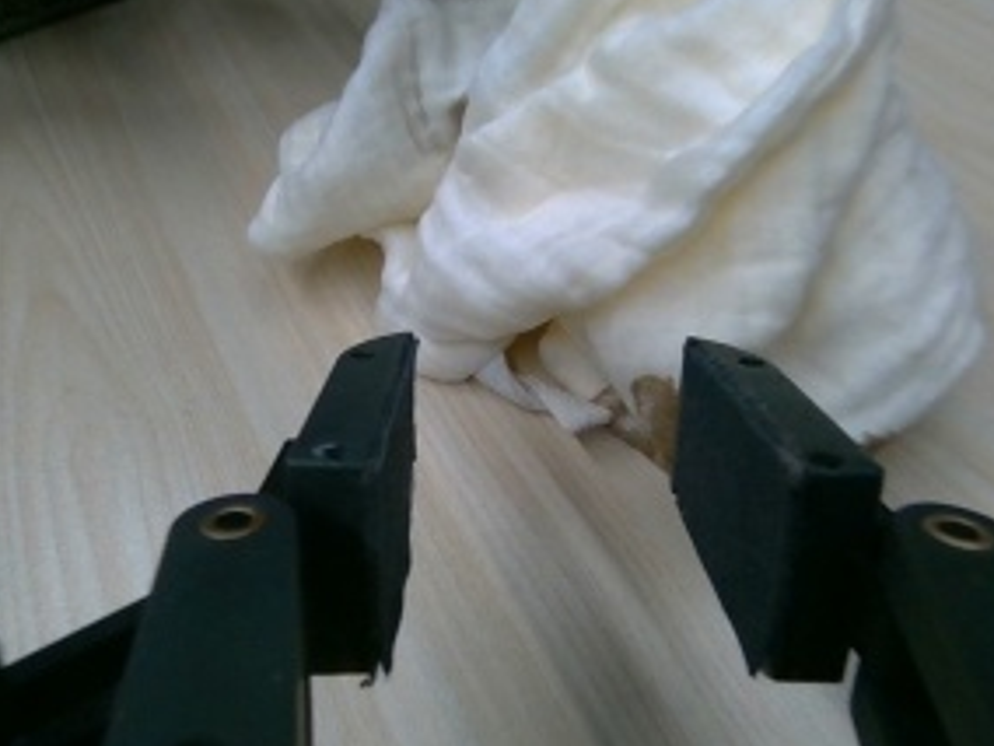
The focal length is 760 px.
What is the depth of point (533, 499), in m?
0.15
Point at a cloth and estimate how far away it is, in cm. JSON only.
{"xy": [677, 183], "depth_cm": 13.3}
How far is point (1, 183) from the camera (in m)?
0.24
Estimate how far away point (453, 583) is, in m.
0.14
